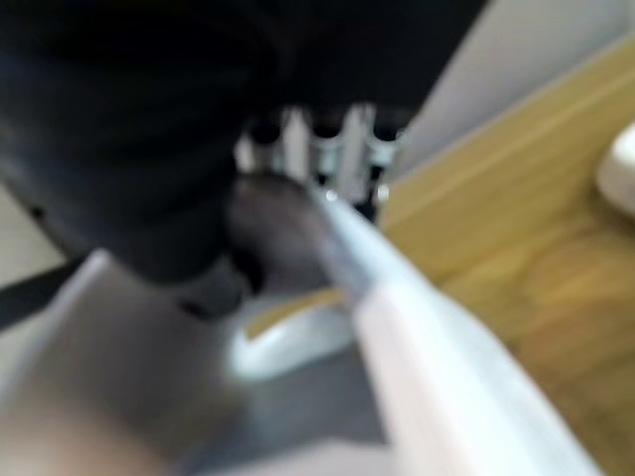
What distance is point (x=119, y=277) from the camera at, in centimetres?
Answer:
9.4 cm
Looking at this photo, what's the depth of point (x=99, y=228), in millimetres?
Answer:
64 mm
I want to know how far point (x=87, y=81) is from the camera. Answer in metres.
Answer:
0.044 m
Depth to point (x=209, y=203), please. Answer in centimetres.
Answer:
6.9 cm
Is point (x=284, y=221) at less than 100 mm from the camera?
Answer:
yes
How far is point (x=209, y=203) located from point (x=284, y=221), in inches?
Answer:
0.9 in
